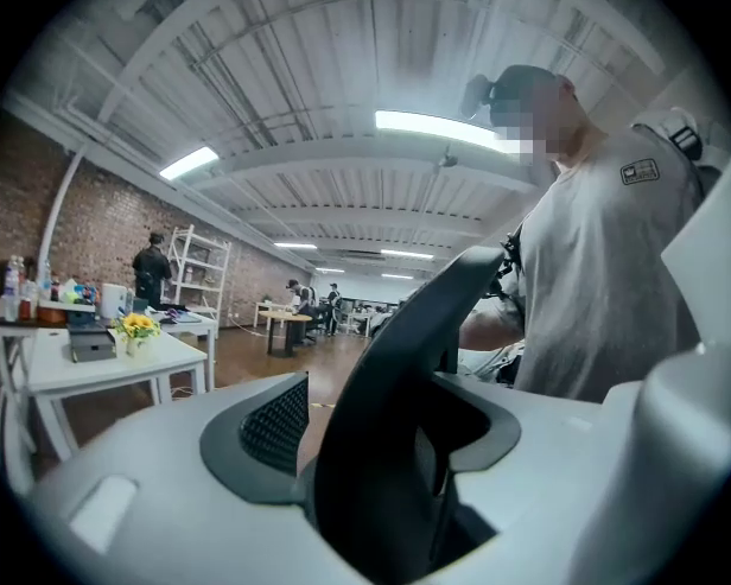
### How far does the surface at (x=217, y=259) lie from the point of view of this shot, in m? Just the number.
3.45

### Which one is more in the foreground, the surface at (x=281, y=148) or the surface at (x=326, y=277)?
surface at (x=281, y=148)

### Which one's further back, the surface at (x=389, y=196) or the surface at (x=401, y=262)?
surface at (x=401, y=262)

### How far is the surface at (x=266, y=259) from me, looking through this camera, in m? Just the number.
5.35

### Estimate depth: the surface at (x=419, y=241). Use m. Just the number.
4.77

